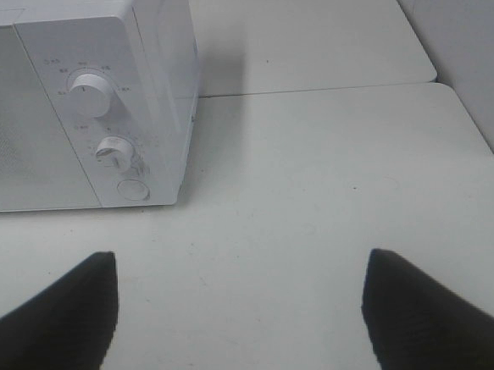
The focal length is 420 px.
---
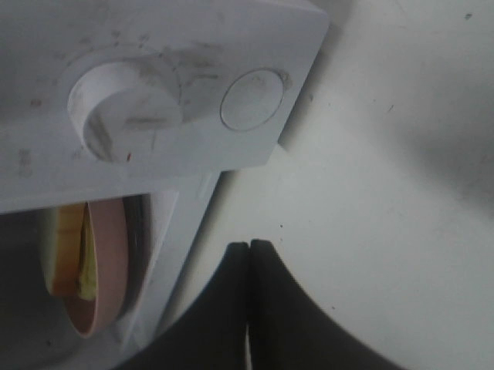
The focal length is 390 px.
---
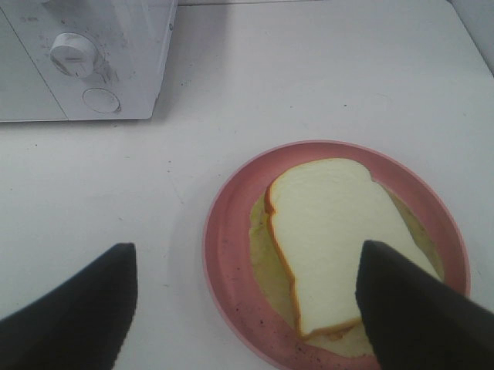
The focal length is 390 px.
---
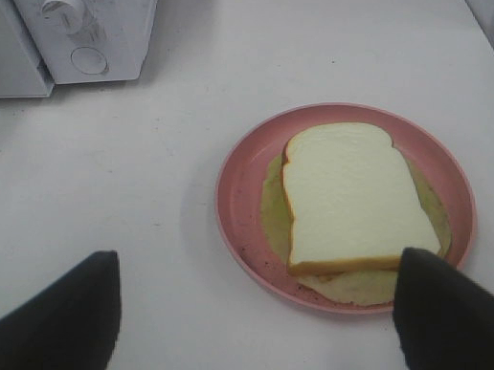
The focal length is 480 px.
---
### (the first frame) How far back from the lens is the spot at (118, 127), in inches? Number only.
16.6

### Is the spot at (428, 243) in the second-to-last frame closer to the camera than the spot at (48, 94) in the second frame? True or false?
false

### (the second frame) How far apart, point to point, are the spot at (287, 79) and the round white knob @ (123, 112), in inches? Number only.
3.4

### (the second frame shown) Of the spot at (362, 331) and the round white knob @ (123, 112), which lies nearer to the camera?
round white knob @ (123, 112)

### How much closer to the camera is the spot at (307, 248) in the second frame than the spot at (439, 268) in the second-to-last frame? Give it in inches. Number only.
3.1

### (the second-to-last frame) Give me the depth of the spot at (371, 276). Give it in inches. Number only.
4.3

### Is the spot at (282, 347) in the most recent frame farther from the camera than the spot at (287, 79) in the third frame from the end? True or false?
true

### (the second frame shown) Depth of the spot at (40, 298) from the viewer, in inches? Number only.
17.4

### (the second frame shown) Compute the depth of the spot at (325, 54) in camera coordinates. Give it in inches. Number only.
8.1

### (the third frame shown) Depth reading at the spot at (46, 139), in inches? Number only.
17.0

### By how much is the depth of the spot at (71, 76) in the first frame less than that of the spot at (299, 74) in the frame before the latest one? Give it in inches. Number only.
4.0

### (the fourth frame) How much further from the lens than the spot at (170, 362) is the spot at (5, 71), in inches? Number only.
6.2

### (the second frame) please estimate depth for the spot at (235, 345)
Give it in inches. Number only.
2.6

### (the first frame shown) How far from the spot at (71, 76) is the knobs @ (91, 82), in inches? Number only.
1.0

